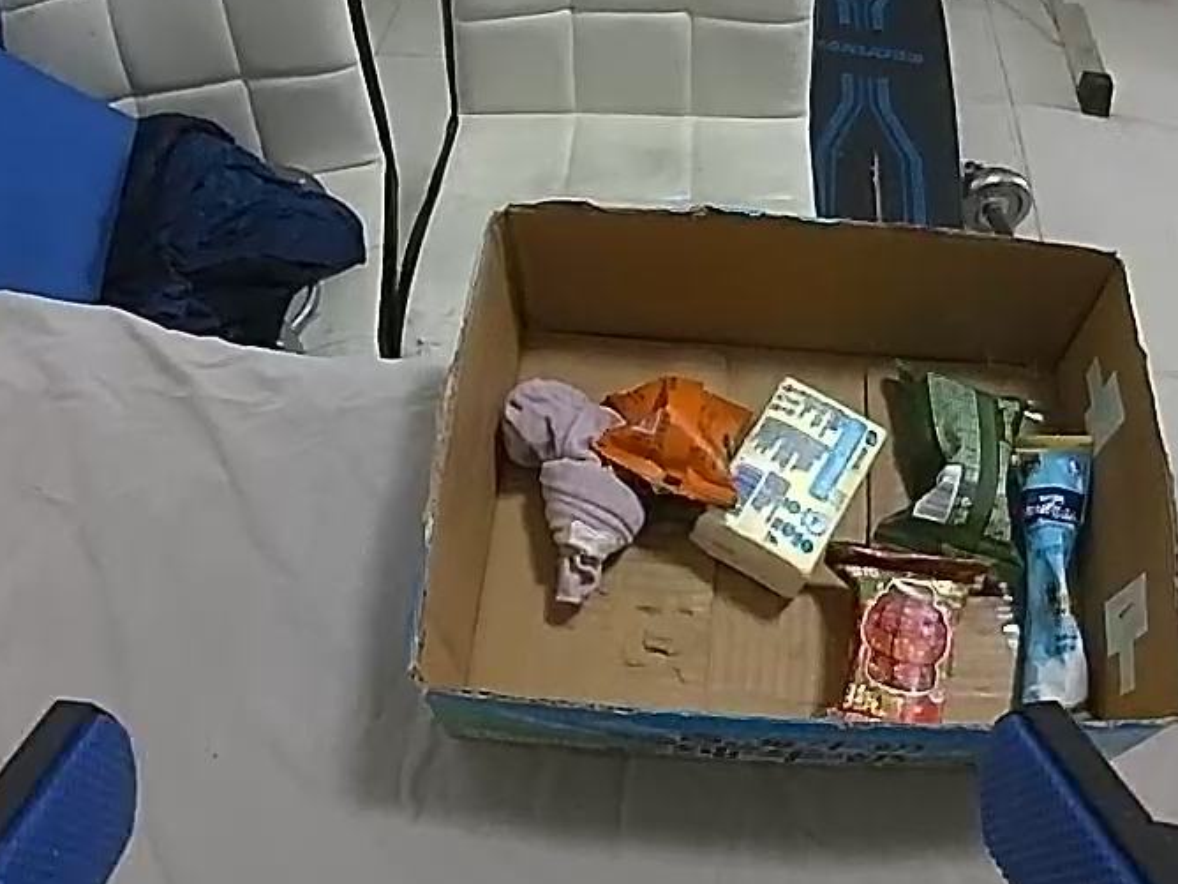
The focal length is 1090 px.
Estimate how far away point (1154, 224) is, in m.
1.59
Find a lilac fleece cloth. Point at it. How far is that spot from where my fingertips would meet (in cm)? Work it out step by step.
Where the fingertips would meet: at (550, 676), depth ≈ 13.1 cm
Lilac fleece cloth: at (558, 420), depth ≈ 53.4 cm
Forward = object depth - fingertip depth = 53.4 - 13.1 = 40.3 cm
Right of the fingertips ≈ 0.3 cm
Down from the fingertips ≈ -2.1 cm
Total distance = √(forward² + right² + down²) = √(40.3² + 0.3² + (-2.1)²) = 40.4 cm
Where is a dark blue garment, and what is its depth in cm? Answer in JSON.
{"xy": [224, 239], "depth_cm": 101.0}
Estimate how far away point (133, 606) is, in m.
0.54
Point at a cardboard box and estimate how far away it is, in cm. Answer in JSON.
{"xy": [695, 660], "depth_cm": 51.6}
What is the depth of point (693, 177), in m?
1.12
